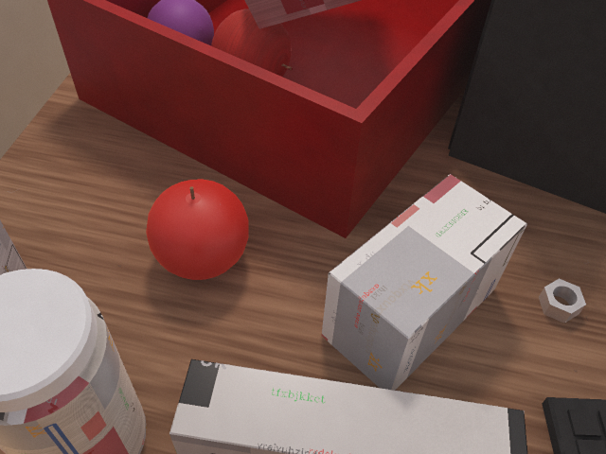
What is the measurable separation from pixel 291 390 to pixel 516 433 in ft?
0.426

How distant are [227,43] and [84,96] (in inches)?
5.96

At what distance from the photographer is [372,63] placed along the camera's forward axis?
62.5 centimetres

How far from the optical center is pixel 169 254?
1.350 ft

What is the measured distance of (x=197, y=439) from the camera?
1.112ft

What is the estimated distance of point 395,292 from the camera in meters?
0.358

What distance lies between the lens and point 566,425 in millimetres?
377

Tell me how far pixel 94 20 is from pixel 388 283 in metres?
0.318

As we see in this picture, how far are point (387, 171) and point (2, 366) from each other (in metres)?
0.331

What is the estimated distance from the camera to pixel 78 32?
50.6 centimetres

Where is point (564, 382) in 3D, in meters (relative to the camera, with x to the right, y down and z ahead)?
(0.175, 0.104, 0.410)

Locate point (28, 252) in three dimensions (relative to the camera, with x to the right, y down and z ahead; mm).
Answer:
(-212, 19, 464)

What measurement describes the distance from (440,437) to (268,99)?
246mm

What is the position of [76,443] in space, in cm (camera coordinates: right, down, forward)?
(-11.1, 10.6, 29.4)

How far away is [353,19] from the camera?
0.676 meters

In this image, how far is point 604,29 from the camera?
40.7cm

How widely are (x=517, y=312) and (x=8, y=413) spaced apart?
339 mm

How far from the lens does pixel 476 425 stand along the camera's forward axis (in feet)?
1.141
